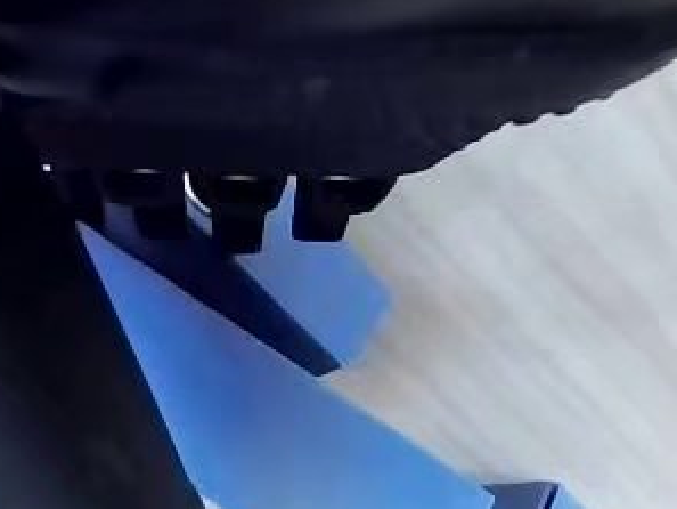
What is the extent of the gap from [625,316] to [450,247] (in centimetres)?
5.4

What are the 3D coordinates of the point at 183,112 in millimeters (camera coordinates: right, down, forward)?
(-16, -14, 69)

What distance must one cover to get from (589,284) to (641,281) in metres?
0.01

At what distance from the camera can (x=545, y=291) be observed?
0.22 metres

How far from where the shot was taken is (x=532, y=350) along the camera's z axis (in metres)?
0.24

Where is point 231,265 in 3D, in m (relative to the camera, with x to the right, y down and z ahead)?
(-0.029, 0.003, 0.188)

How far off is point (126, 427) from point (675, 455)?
0.23 metres

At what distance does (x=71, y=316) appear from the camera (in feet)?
0.19

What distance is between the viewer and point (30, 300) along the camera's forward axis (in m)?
0.05

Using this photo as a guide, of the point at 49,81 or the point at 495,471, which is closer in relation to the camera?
the point at 49,81

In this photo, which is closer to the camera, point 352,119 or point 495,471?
point 352,119

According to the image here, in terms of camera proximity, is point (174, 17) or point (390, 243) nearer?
point (174, 17)

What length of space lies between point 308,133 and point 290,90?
0.01 metres

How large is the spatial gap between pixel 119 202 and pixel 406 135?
7.3cm

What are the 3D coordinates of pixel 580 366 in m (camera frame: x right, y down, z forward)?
(0.078, 0.037, 0.238)

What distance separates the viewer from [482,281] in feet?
0.76

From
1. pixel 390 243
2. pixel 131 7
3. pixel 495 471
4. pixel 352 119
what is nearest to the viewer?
pixel 131 7

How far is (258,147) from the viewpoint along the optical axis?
0.08m

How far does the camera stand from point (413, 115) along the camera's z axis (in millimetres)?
73

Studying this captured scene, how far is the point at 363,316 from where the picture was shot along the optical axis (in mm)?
211

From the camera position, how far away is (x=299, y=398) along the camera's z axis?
16.9 cm

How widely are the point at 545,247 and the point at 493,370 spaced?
62mm

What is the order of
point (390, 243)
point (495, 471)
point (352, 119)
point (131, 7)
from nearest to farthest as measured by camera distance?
point (131, 7), point (352, 119), point (390, 243), point (495, 471)
